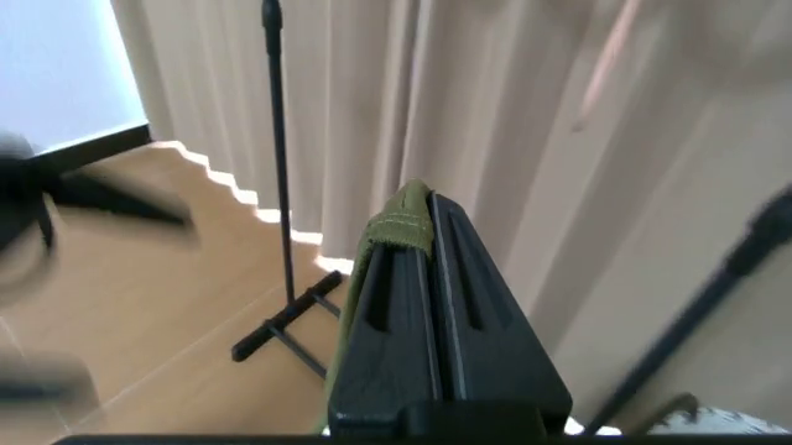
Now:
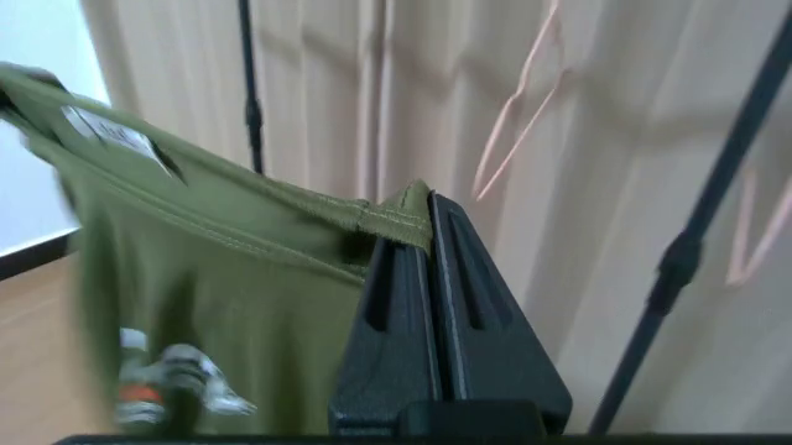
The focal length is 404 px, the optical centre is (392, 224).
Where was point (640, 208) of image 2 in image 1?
[709, 156]
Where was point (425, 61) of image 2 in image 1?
out of view
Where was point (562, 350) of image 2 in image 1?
[584, 299]
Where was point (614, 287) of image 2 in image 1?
[657, 240]
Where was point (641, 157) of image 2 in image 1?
[726, 95]
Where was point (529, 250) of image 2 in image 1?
[568, 193]
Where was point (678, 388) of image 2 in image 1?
[708, 350]
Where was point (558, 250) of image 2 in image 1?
[602, 195]
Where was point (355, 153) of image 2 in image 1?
[385, 69]
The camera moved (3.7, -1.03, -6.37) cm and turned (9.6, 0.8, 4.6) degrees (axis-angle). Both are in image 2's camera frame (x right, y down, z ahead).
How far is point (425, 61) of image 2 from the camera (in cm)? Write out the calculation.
Match in image 1: out of view, so can't triangulate
Depth: about 71.5 cm
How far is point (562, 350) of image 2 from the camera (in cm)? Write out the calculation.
Match in image 1: (584, 299)
Lens distortion: small
Corrected for the turn = (584, 299) rotated by (-9.6, -0.8, -4.6) degrees = (594, 355)
Shift in x = 594 - 562 = 32 px
Pixels from centre = 594 - 392 = 202 px
Depth = (focal length * move right - pixels from centre * move ahead) / shift = (404 * 3.7 - 202 * (-6.37)) / 32 = (1494.8 - (-1286.74)) / 32 = 2781.54 / 32 = 86.9 cm
